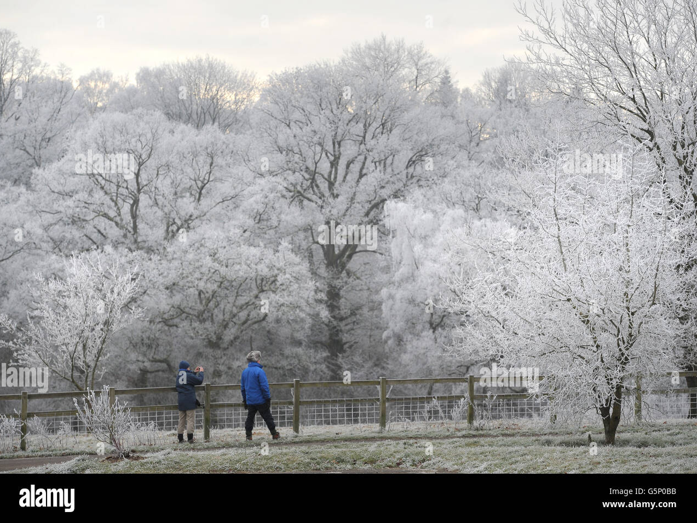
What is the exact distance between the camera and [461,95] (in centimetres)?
4604

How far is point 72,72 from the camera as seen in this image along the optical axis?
137 feet

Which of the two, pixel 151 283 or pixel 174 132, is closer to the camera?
pixel 151 283

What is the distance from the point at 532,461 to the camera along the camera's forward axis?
29.2 ft

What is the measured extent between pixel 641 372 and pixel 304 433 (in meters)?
6.01

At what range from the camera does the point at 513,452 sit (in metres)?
9.65

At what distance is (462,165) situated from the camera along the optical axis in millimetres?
32600

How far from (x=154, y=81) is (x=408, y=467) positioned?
3883cm

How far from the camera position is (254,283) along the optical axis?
27.2 metres

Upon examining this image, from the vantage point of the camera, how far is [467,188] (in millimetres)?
28896

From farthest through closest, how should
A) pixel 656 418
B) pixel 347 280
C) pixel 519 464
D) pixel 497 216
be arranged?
pixel 347 280 > pixel 497 216 > pixel 656 418 > pixel 519 464

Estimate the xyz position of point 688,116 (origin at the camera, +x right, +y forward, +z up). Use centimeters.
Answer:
(759, 1550, 323)

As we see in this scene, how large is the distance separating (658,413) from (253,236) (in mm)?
18789

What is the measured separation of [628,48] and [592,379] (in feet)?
33.0

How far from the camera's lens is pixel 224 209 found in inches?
1188

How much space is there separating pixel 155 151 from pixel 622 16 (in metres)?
19.8

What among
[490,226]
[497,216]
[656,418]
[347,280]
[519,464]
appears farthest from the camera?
[347,280]

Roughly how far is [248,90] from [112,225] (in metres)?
15.8

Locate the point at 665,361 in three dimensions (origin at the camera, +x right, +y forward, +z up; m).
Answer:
(4.49, 9.83, -1.42)

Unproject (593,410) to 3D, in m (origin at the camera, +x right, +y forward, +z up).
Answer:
(3.95, 11.18, -2.40)

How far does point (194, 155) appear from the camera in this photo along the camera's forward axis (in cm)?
3068

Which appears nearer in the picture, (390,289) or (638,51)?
(638,51)

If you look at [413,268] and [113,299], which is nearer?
[113,299]
